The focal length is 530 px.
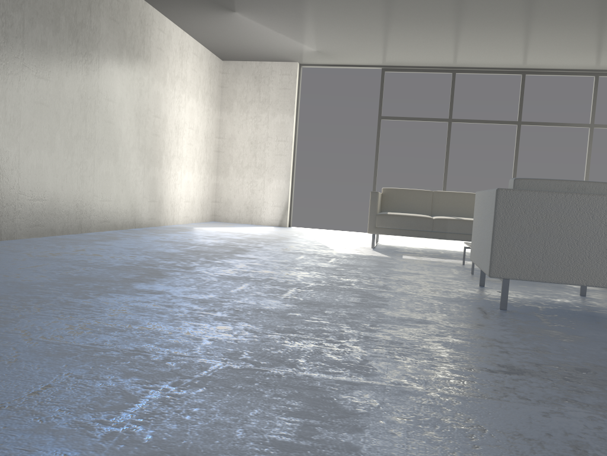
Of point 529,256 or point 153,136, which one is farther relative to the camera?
point 153,136

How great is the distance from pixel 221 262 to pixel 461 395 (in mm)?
2467

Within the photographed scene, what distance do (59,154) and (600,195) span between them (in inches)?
162

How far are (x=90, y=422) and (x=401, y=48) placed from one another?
6.66 m

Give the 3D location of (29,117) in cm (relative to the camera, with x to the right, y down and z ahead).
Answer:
(-217, -87, 416)

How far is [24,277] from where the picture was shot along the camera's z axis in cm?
258

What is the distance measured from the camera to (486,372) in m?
1.58

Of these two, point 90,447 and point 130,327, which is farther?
point 130,327

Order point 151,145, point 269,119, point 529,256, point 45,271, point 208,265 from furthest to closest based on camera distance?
point 269,119 > point 151,145 > point 208,265 > point 45,271 > point 529,256

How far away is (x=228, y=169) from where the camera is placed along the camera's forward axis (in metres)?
8.22

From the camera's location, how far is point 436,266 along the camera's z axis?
14.0 ft

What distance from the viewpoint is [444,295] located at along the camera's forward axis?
287 centimetres

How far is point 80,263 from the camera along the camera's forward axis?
3.15 m

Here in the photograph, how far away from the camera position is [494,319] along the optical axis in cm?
234

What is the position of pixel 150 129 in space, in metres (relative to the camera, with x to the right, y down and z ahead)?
(-1.77, -1.15, 6.10)

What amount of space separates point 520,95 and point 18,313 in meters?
7.29

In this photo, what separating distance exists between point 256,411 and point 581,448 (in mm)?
696

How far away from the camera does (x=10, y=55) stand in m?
3.92

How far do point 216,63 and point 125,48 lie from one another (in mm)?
2591

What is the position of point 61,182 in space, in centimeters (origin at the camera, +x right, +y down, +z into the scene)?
(-212, -40, 460)

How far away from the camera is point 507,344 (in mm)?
1933

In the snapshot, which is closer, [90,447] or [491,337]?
[90,447]

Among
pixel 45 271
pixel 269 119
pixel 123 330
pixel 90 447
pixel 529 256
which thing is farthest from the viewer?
pixel 269 119
